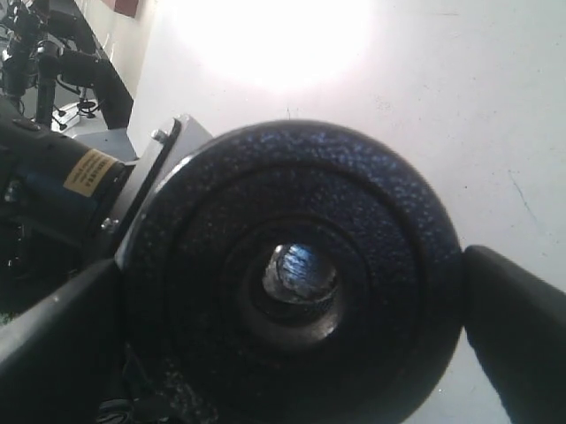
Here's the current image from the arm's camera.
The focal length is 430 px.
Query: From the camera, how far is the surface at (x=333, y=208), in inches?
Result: 3.9 inches
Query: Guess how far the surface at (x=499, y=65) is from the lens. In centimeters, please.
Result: 30.7 centimeters
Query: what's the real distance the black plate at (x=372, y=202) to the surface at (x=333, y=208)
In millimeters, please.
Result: 9 millimeters
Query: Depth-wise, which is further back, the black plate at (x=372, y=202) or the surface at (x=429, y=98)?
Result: The surface at (x=429, y=98)
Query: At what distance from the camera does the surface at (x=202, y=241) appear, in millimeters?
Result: 98 millimeters
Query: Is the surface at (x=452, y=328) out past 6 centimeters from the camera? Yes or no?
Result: Yes
